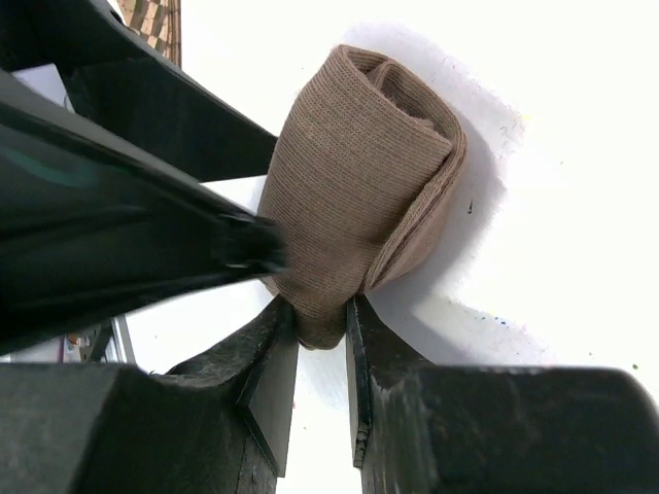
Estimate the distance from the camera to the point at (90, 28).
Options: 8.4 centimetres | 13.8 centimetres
13.8 centimetres
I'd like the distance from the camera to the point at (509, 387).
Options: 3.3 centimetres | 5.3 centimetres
3.3 centimetres
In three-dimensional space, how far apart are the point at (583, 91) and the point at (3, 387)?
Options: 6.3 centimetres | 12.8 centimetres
12.8 centimetres
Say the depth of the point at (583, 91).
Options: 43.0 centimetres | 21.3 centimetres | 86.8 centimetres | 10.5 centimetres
10.5 centimetres
